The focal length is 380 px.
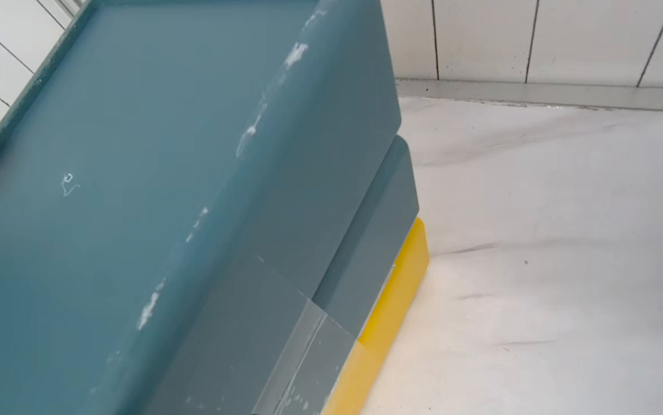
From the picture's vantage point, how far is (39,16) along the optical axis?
0.538m

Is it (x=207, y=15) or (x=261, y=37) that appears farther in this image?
(x=207, y=15)

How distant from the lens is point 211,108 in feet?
0.449

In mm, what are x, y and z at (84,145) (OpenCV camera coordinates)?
(-112, -26, 160)

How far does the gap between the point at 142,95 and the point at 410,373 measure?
246mm

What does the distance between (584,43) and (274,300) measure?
1.149ft

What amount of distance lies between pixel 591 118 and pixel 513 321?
0.174 meters

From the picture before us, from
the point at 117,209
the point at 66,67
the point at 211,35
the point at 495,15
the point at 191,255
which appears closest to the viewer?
the point at 191,255

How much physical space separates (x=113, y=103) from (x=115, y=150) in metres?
0.029

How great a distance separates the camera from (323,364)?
19.3 cm

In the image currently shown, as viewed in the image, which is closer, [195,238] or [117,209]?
[195,238]

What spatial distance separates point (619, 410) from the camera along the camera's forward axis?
24.5cm

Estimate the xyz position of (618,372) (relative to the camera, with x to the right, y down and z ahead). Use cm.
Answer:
(17.3, 9.7, 25.5)

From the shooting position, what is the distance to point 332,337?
194mm

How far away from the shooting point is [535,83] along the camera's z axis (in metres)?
0.406

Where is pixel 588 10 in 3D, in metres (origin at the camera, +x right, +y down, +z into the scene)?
(0.191, -0.137, 0.346)

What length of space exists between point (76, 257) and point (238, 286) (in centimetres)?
6.8

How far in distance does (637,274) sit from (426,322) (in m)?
0.133

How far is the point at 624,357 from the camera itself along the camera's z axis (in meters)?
0.258

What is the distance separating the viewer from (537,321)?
0.924 ft

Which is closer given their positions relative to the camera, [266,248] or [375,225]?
[266,248]

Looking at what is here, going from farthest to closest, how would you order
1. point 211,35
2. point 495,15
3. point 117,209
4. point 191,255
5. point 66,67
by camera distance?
point 495,15 → point 66,67 → point 211,35 → point 117,209 → point 191,255

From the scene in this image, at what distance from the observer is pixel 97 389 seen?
93 millimetres
